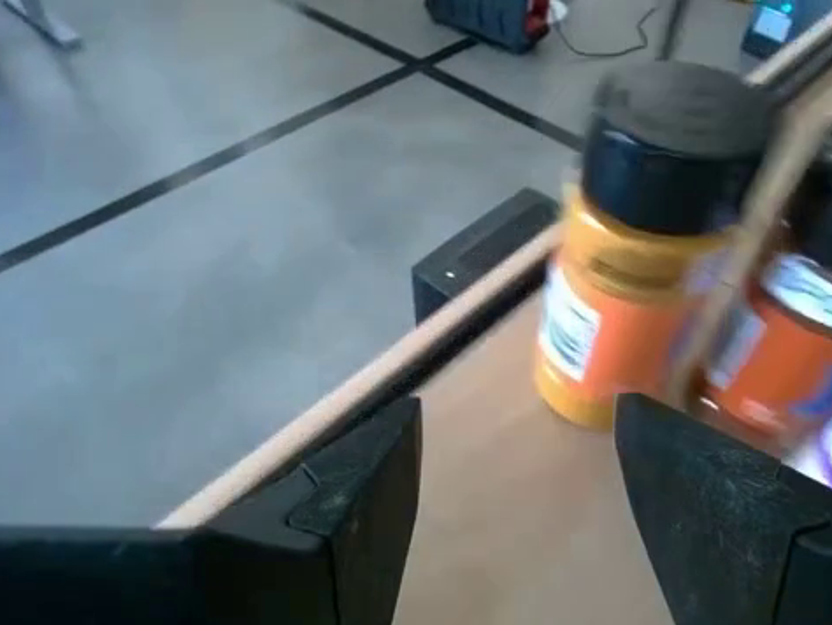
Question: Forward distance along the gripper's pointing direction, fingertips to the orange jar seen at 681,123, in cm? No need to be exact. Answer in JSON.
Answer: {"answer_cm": 4}

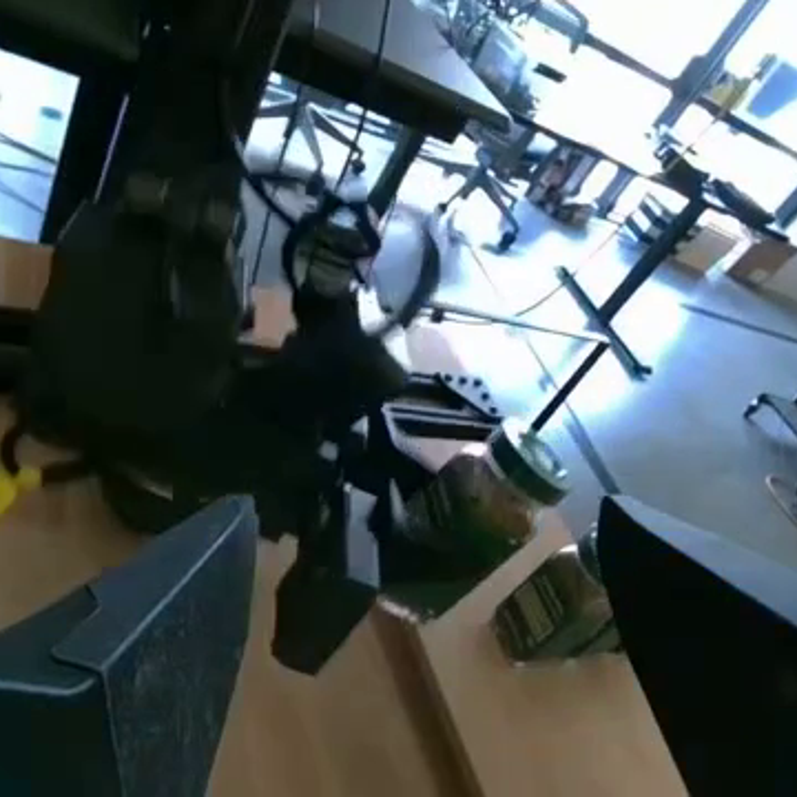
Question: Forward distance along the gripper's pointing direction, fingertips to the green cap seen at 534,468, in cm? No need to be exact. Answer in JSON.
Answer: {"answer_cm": 19}

